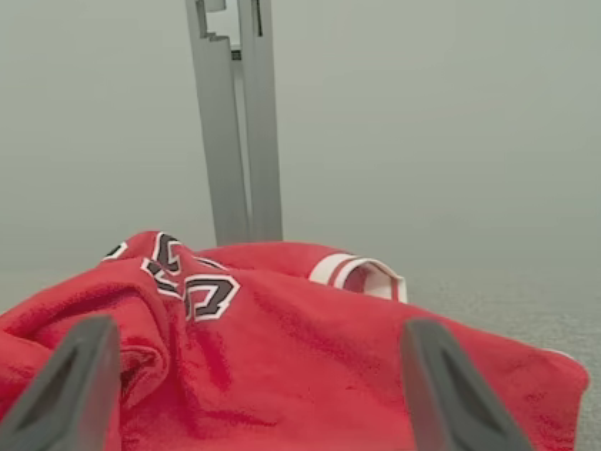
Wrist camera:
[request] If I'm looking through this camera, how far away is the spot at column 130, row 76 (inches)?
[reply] About 27.8 in.
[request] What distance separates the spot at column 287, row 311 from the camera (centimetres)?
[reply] About 30.2 cm.
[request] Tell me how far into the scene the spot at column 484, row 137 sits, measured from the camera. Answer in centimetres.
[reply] About 70.2 cm.
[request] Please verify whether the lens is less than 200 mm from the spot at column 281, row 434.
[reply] No.
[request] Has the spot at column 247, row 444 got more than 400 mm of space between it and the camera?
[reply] No.
